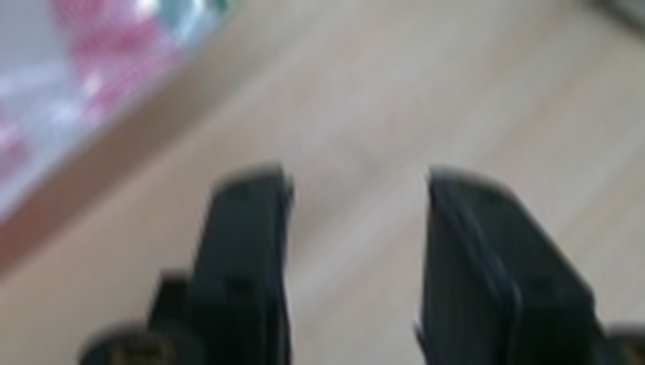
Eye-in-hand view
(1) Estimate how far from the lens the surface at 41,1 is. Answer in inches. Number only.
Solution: 6
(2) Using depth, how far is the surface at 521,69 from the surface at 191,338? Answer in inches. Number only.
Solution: 6
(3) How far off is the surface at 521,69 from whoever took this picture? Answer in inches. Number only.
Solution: 8
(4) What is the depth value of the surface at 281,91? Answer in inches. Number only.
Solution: 8
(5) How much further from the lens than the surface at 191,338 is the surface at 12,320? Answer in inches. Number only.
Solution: 4
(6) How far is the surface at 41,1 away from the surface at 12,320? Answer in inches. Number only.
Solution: 3
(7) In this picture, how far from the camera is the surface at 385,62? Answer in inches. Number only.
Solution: 9
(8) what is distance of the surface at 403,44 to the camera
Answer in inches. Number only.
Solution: 9
